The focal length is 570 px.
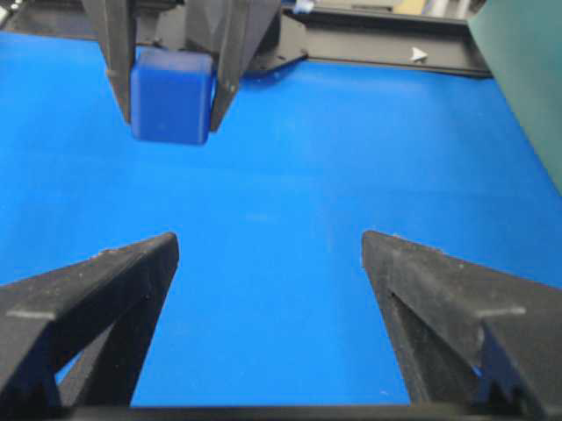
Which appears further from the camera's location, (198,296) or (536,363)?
(198,296)

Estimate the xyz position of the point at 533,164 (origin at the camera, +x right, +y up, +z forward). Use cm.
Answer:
(29.0, 6.1, 64.8)

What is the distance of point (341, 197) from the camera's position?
572 mm

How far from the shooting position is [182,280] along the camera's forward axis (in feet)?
1.540

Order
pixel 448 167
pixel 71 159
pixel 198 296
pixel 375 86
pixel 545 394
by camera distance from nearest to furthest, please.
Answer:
pixel 545 394
pixel 198 296
pixel 71 159
pixel 448 167
pixel 375 86

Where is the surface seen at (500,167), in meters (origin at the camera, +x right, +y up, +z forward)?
(0.248, 0.057, 0.635)

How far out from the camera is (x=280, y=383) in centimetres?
41.4

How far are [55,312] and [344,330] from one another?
38.4 cm

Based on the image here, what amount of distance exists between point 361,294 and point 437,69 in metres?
0.409

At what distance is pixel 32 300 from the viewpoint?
9.6 centimetres

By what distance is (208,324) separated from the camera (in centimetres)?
44.1

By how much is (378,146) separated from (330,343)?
0.271 metres

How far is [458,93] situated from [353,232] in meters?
0.307

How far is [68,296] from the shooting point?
9.8 centimetres

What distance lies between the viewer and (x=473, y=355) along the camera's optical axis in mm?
88

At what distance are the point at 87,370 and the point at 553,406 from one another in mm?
90

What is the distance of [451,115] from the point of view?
27.37 inches

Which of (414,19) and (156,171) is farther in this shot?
(414,19)

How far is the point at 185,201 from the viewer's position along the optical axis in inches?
21.21

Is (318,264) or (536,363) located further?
(318,264)

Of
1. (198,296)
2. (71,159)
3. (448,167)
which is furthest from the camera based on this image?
(448,167)

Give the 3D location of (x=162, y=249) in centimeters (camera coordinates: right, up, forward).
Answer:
(-2.9, -0.8, 14.1)

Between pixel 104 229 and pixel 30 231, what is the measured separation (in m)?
0.060
